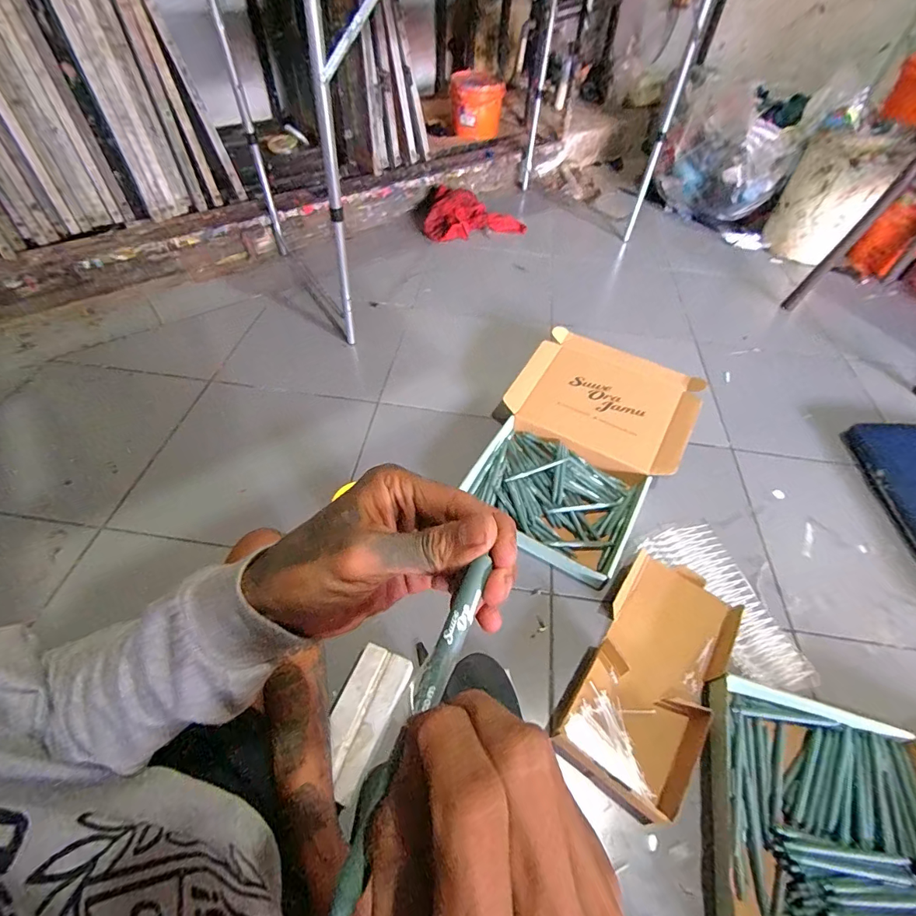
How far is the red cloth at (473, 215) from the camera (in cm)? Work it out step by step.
Edges: (424, 213), (526, 227)
True span ≈ 36.2 cm
Span in the image = √((526 − 424)² + (227 − 213)²) = 103 px
Focal length ≈ 440 px
Distance from the camera = focal length × true span / span in the image = 440 × 36.2 / 103 = 154.6 cm
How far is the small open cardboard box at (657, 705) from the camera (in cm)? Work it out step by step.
Edges: (704, 585), (600, 789)
True span ≈ 35.5 cm
Span in the image = √((704 − 600)² + (789 − 585)²) = 229 px
Distance from the camera = focal length × true span / span in the image = 440 × 35.5 / 229 = 68.2 cm
